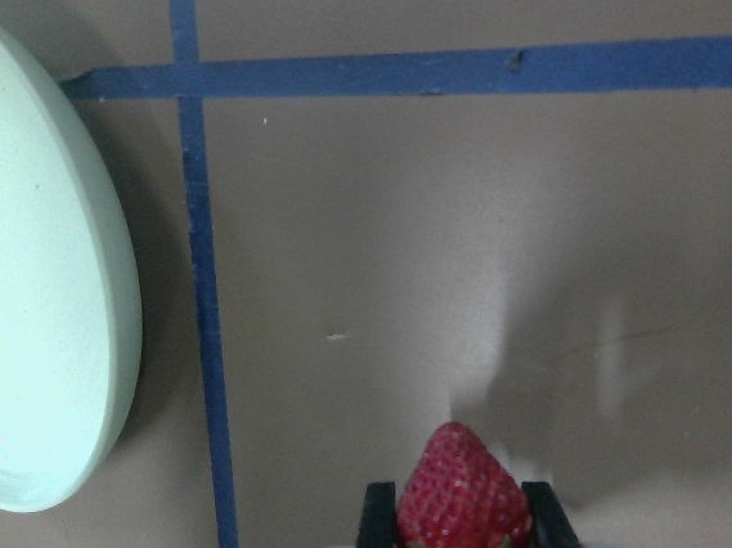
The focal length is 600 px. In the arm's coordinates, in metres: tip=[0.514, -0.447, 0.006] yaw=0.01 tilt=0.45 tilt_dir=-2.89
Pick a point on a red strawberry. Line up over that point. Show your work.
Red strawberry: pixel (463, 511)
Spot straight below the gripper: (458, 520)
Offset right in the picture ~ 0.010 m
Offset up in the picture ~ 0.018 m
Picture right, in the arm's axes = (cos(yaw), sin(yaw)) = (cos(0.01), sin(0.01)) = (1.000, 0.010)
Picture up, in the arm's axes = (-sin(yaw), cos(yaw)) = (-0.010, 1.000)
Move = offset right * picture right + offset up * picture up = 0.010 * (1.000, 0.010) + 0.018 * (-0.010, 1.000) = (0.010, 0.018) m
Goal = tip + move = (0.514, -0.447) + (0.010, 0.018) = (0.524, -0.429) m
Length of the move = sqrt(0.010**2 + 0.018**2) = 0.021 m
Lined up to begin with (within 0.02 m)? 0.021 >= 0.02, so no
